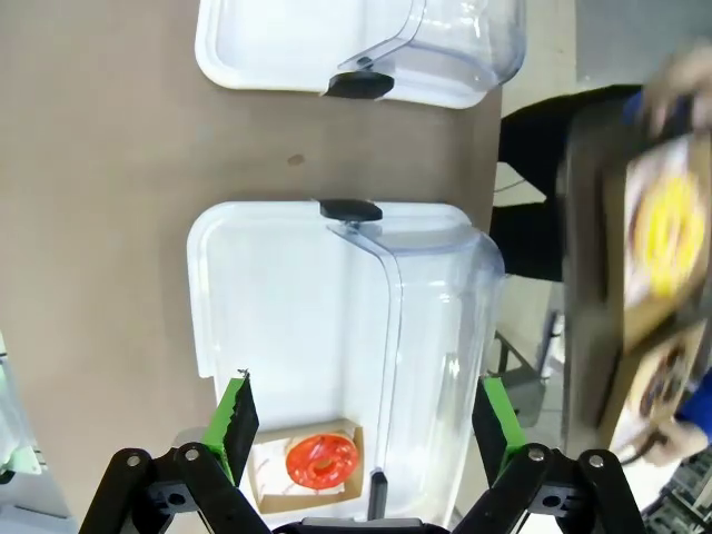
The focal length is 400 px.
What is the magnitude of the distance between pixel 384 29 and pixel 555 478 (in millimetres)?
414

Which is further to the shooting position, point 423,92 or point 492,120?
point 492,120

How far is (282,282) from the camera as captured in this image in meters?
0.41

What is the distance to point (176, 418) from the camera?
42.3cm

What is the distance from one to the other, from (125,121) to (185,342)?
0.23 meters

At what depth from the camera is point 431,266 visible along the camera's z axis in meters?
0.26

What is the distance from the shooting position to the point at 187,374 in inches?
16.21

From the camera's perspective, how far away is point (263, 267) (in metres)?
0.40

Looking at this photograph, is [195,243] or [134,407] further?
[134,407]

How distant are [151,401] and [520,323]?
5.273 ft

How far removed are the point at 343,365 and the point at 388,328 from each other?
22.5 cm

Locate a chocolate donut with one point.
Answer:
(664, 375)

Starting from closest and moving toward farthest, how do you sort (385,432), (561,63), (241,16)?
(385,432) < (241,16) < (561,63)

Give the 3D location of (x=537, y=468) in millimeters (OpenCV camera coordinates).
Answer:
(44, 47, 83)

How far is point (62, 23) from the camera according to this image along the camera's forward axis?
0.26m

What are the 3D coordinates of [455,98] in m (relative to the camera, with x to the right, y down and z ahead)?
(0.104, -0.185, 0.386)

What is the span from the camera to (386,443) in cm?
27.5

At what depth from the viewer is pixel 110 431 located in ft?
1.32
